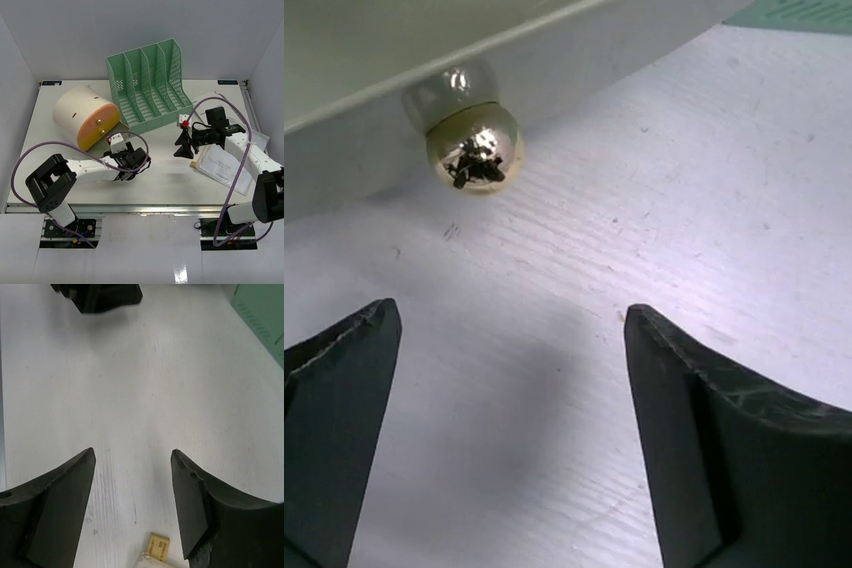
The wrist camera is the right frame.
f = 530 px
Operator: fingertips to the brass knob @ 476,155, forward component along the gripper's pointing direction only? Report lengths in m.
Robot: Roughly 0.010 metres.
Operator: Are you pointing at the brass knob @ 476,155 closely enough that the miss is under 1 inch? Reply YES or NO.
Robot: NO.
